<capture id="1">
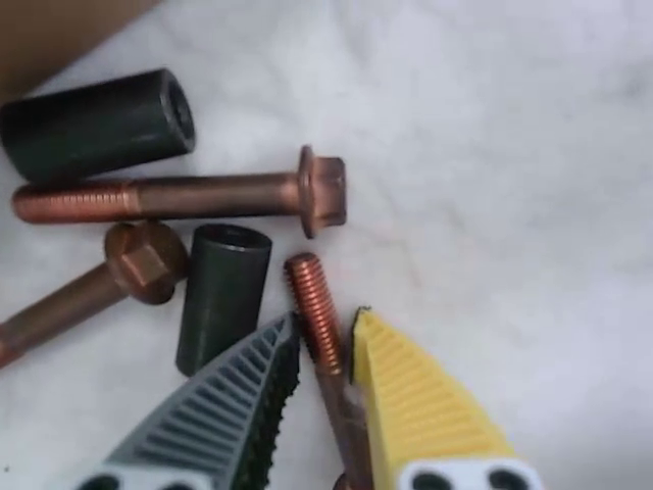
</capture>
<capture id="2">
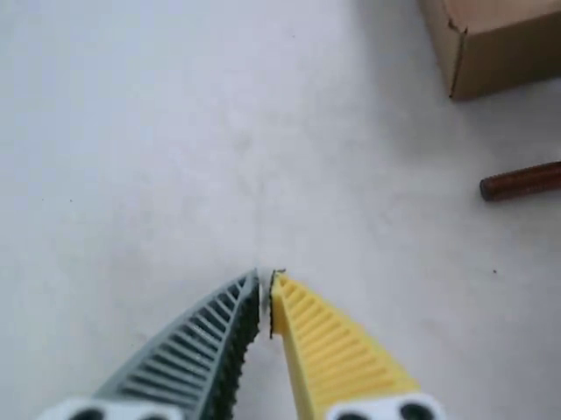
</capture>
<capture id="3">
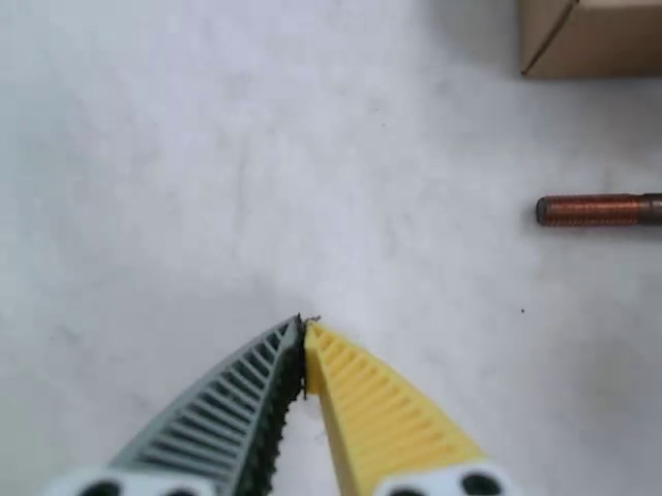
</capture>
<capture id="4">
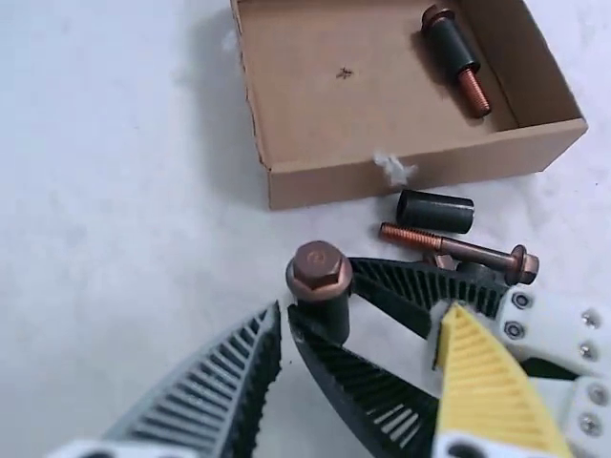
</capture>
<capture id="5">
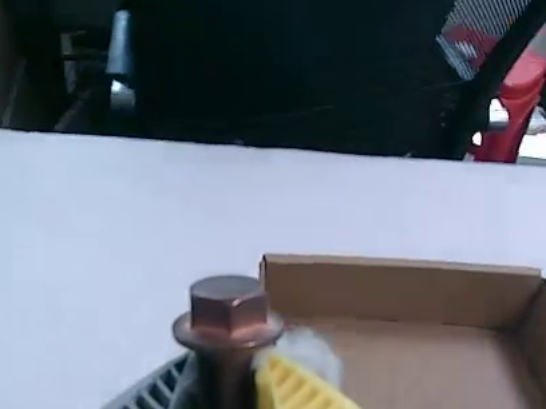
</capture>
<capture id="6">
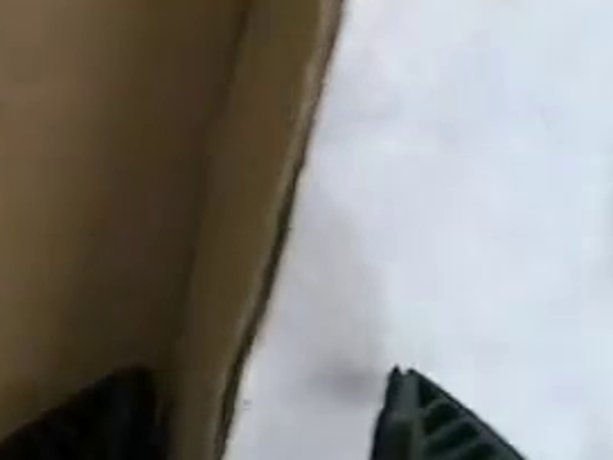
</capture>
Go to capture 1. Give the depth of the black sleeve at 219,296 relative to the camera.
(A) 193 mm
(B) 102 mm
(B)
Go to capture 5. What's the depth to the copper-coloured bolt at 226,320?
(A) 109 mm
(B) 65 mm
(A)
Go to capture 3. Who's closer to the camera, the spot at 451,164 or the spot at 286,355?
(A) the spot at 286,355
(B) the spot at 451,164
(A)
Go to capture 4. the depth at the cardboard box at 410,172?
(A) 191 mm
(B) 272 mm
(A)
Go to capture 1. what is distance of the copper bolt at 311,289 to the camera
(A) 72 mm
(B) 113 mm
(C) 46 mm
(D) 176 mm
(B)
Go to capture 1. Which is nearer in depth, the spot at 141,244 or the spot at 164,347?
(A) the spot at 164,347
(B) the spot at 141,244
(B)
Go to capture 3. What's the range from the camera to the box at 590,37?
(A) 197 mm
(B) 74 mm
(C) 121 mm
(C)
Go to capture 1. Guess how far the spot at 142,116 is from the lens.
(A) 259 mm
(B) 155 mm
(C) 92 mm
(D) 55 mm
(C)
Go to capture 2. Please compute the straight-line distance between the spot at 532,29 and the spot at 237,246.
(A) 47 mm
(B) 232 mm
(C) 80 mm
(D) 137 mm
(D)
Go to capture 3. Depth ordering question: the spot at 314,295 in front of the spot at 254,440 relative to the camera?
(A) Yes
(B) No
(B)
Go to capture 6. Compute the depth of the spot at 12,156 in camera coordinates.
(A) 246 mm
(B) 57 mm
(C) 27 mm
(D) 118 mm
(D)
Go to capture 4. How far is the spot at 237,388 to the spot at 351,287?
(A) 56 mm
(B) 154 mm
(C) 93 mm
(A)
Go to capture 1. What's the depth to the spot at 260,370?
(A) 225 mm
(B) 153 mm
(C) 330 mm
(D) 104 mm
(D)
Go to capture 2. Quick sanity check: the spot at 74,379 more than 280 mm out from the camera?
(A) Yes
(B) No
(B)
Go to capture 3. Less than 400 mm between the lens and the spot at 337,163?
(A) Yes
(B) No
(A)
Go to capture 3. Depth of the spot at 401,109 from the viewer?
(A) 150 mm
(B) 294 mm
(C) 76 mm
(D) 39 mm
(A)
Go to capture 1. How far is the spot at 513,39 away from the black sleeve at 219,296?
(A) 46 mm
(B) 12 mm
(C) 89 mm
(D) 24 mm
(C)
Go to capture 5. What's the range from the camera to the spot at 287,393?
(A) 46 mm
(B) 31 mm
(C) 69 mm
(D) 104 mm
(D)
